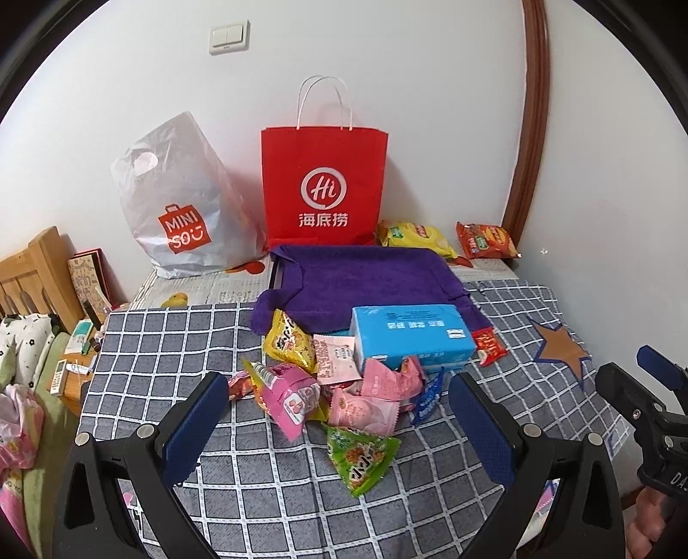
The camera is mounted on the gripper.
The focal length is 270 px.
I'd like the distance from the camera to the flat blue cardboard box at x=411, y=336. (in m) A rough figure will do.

0.32

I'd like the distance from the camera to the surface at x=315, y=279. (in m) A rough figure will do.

0.49

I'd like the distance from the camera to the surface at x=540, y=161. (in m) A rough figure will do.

0.52

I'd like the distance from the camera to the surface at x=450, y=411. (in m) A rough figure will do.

0.29

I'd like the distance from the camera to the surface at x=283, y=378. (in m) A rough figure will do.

0.25

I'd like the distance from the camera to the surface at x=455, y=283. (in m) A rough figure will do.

0.45

